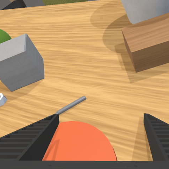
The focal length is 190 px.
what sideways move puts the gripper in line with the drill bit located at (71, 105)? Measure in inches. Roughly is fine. Left by 1 in
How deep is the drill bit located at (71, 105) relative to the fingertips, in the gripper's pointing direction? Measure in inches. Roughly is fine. 1 in
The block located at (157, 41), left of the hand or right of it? Right
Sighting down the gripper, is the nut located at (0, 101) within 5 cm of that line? No
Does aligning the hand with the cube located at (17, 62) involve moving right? No
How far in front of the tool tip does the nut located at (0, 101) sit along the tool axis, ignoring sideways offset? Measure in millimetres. 54 mm
